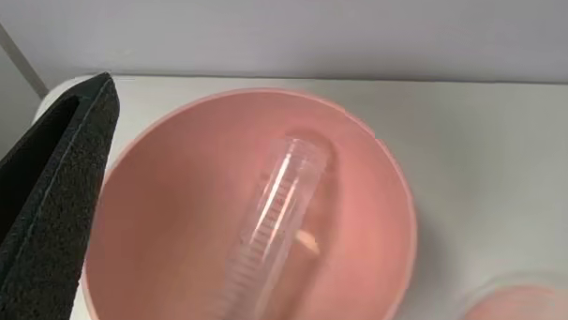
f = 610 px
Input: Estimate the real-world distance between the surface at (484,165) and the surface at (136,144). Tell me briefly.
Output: Around 0.20 metres.
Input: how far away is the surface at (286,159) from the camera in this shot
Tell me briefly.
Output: 0.33 metres from the camera.
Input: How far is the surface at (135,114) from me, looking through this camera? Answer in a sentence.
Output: The surface at (135,114) sits about 0.41 metres away.
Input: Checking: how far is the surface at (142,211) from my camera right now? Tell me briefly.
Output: 0.32 metres from the camera.
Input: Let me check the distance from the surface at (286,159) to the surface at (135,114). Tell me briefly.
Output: Around 0.13 metres.
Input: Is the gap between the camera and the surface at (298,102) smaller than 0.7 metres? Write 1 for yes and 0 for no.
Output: 1
